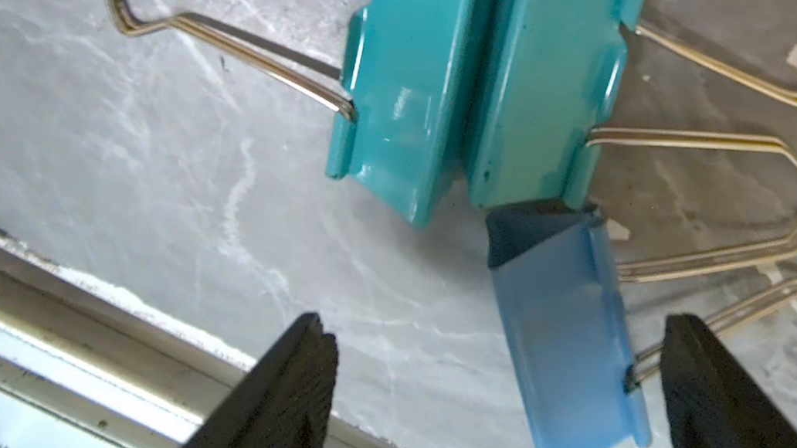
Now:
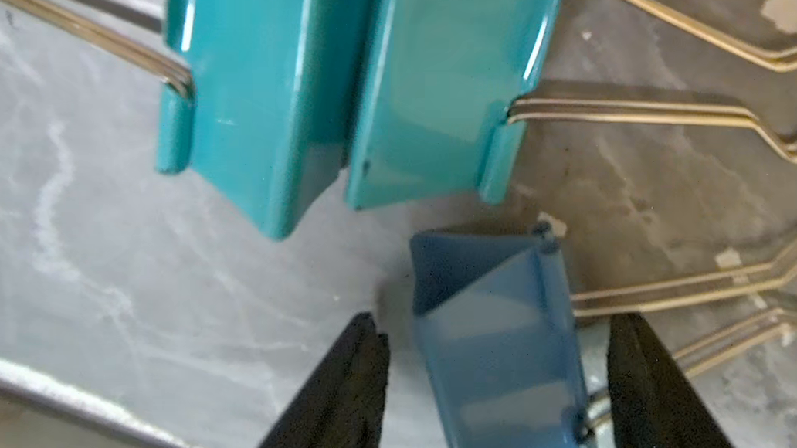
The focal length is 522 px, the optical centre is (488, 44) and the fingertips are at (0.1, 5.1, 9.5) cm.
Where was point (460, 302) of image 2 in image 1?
[525, 261]
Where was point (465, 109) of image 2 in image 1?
[555, 134]
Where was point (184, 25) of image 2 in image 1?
[353, 70]
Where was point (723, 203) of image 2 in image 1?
[759, 215]
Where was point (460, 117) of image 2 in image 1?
[551, 141]
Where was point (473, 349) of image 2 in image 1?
[536, 304]
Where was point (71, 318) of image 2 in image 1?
[241, 293]
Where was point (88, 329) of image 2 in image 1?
[253, 302]
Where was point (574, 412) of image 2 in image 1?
[624, 367]
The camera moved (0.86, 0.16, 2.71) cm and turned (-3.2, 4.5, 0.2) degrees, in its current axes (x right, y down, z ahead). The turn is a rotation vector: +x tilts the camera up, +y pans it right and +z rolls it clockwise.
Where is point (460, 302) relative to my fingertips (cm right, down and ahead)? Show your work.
Same point in image 1: (525, 261)
Lens distortion: small, but non-square pixels can throw off triangulation
Depth by eye ≈ 8.4 cm
Right of the camera ≈ -0.5 cm
Down from the camera ≈ 3.9 cm
From the fingertips = (right, down, depth) - fingertips = (-0.5, 3.9, 8.4) - (0.1, 5.1, 9.5) = (-0.6, -1.2, -1.1) cm
Between the fingers? maybe
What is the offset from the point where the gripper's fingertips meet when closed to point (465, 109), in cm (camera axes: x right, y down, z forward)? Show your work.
Same point in image 1: (555, 134)
Lens distortion: small
With the camera's turn undone = (555, 134) rotated by (3.2, -4.5, -0.2) degrees = (514, 104)
Shift in x = 514 - 465 = 49 px
Pixels from centre = 514 - 488 = 26 px
Depth = (focal length · move right - pixels from centre · move ahead) / shift = (522 · 0.86 - 26 · 2.71) / 49 = (448.92 - 70.46) / 49 = 378.46 / 49 = 7.7 cm
Right of the camera = (x - centre x) · depth / focal length = (465 - 488) · 7.7 / 522 = -0.3 cm
Down from the camera = (y - centre y) · depth / focal length = (109 - 44) · 7.7 / 522 = 1.0 cm
From the fingertips = (right, down, depth) - fingertips = (-0.3, 1.0, 7.7) - (0.1, 5.1, 9.5) = (-0.4, -4.1, -1.8) cm
Between the fingers? no
